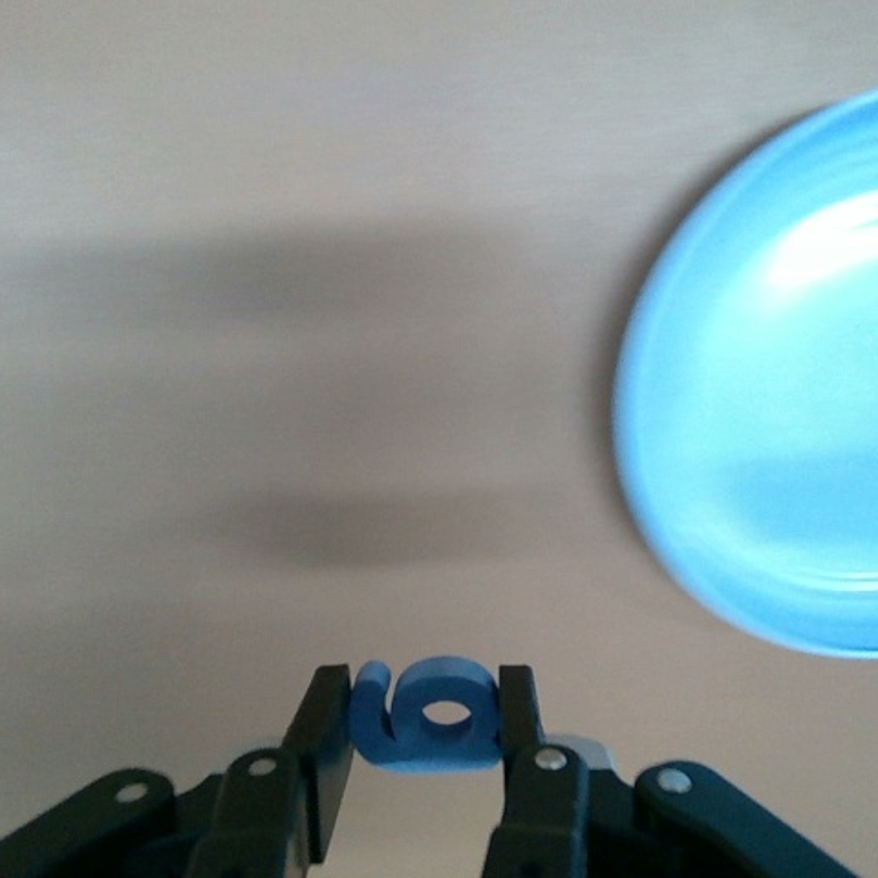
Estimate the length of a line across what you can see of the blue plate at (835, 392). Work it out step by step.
Actual size ≈ 18.8 cm
Opposite edges: (833, 108), (833, 653)
Size in the image = 653 - 108 = 545 px
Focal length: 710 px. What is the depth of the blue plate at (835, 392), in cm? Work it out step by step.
Distance from the camera = focal length * actual size / size in the image = 710 * 18.8 / 545 = 24.5 cm
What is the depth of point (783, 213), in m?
0.233
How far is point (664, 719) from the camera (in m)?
0.305
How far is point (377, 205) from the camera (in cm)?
24.4
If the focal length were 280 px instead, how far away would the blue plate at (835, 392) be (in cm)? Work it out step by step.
Distance from the camera = focal length * actual size / size in the image = 280 * 18.8 / 545 = 9.7 cm
